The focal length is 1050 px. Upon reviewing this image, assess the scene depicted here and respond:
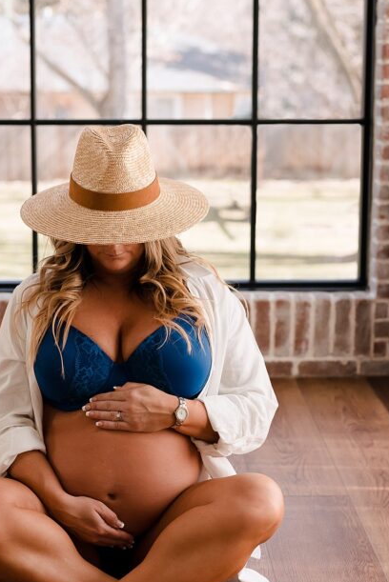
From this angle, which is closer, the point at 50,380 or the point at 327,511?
the point at 50,380

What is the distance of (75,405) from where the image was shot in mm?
2528

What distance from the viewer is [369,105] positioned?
4.58 m

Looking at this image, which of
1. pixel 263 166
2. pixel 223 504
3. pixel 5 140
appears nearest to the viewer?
pixel 223 504

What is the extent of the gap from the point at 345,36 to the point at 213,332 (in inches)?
194

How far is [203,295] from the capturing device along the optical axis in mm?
2631

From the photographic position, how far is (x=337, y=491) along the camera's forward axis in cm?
336

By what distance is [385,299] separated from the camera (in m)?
4.58

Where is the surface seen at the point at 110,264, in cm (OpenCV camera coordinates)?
(-20, -6, 253)

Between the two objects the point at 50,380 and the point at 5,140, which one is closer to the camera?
the point at 50,380

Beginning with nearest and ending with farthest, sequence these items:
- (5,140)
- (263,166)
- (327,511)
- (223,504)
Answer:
(223,504) < (327,511) < (5,140) < (263,166)

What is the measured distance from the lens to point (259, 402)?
264 centimetres

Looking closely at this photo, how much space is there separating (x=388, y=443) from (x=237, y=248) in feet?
7.39

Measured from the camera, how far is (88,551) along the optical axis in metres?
2.54

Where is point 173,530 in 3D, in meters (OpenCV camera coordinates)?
(-0.05, 0.54, 2.40)

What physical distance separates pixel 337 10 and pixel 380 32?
2672mm

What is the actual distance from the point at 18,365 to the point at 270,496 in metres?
0.70

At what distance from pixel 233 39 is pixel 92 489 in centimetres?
525

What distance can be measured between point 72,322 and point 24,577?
1.99 ft

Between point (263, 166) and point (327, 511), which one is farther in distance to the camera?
point (263, 166)

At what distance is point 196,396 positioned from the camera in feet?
8.52

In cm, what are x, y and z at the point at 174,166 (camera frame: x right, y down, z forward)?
(-11, -67, 565)

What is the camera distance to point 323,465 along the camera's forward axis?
11.7 ft
